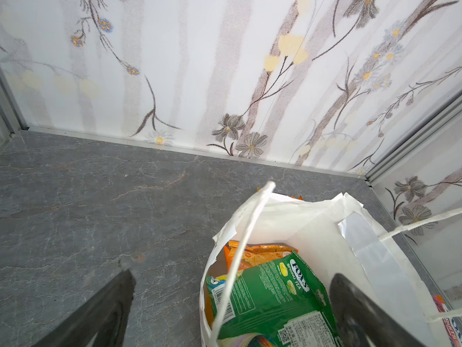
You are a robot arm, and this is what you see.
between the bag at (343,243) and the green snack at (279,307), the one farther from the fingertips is the bag.
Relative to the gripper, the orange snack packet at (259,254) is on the right.
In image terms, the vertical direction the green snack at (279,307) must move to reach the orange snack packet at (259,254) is up.
